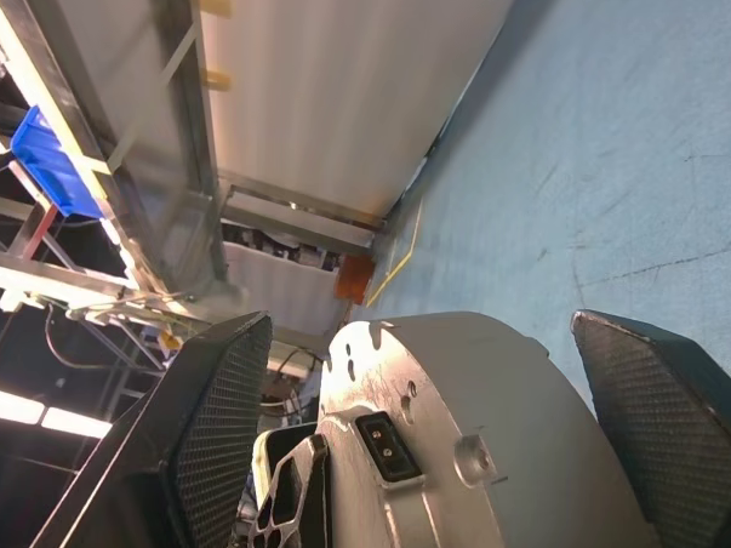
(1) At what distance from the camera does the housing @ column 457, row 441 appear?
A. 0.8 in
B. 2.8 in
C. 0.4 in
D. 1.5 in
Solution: B
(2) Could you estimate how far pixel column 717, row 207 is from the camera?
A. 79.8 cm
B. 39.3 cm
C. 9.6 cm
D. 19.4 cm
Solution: D
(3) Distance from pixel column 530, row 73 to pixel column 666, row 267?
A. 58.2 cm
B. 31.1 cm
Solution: B
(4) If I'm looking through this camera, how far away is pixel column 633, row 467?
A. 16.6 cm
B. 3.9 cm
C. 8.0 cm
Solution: C
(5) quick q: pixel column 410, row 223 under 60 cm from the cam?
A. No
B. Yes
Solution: A
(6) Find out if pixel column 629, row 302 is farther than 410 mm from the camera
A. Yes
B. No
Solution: B
